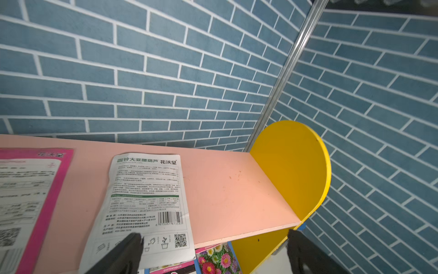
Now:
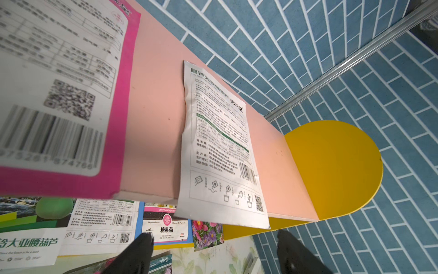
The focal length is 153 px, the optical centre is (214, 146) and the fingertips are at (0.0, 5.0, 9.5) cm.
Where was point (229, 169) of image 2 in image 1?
[142, 224]
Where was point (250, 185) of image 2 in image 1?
[169, 228]
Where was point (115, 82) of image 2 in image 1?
[39, 210]
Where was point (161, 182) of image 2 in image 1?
[67, 262]
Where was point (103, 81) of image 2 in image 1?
[29, 215]
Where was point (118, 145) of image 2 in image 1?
[34, 251]
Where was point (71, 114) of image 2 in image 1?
[1, 247]
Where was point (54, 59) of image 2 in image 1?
out of view
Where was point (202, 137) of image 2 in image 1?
[112, 211]
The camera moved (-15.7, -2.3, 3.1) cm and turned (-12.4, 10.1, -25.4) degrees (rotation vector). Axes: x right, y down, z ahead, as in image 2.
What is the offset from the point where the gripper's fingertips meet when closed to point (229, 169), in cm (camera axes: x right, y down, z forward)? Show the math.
In image 1: (142, 224)
Lens distortion: small
With the camera's turn undone = (142, 224) rotated by (12.4, -10.1, 25.4) degrees = (90, 148)
Parallax in x = 90 − 229 = -139 px
Pixels from centre = 90 − 214 = -124 px
Depth = (focal length × move right − pixels from centre × move ahead) / parallax = (153 × (-15.7) − (-124) × 3.1) / (-139) = (-2402.1 − (-384.4)) / (-139) = -2017.7 / (-139) = 14.5 cm
Right of the camera ≈ 1.4 cm
Down from the camera ≈ 2.0 cm
Offset = (right, down, depth) − fingertips = (1.4, 2.0, 14.5) − (0.0, 5.0, 9.5) = (1.4, -3.0, 5.0) cm
Would the fingertips close on that exact spot? no
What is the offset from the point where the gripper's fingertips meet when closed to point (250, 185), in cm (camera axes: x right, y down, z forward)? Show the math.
In image 1: (169, 228)
Lens distortion: small
With the camera's turn undone = (169, 228) rotated by (12.4, -10.1, 25.4) degrees = (118, 163)
Parallax in x = 118 − 250 = -132 px
Pixels from centre = 118 − 214 = -96 px
Depth = (focal length × move right − pixels from centre × move ahead) / parallax = (153 × (-15.7) − (-96) × 3.1) / (-132) = (-2402.1 − (-297.6)) / (-132) = -2104.5 / (-132) = 15.9 cm
Right of the camera ≈ 3.8 cm
Down from the camera ≈ 3.8 cm
Offset = (right, down, depth) − fingertips = (3.8, 3.8, 15.9) − (0.0, 5.0, 9.5) = (3.8, -1.2, 6.4) cm
Would the fingertips close on that exact spot? no
